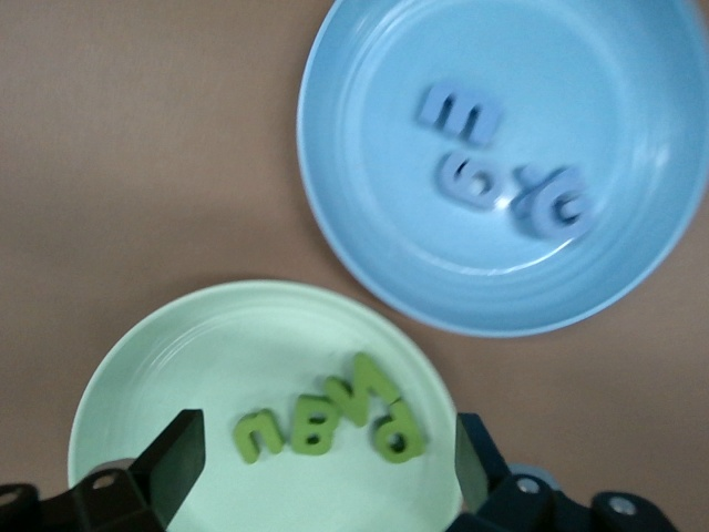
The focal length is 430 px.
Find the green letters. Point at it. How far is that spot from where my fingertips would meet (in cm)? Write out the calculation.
Where the fingertips would meet: at (331, 433), depth ≈ 16.4 cm
Green letters: at (331, 419), depth ≈ 22.7 cm
Ahead = object depth - fingertip depth = 22.7 - 16.4 = 6.3 cm
Right of the fingertips ≈ -0.4 cm
Down from the fingertips ≈ 1.7 cm
Straight-line distance = √(ahead² + right² + down²) = √(6.3² + (-0.4)² + 1.7²) = 6.5 cm
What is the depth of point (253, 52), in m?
0.22
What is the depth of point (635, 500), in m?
0.10
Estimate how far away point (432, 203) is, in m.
0.22
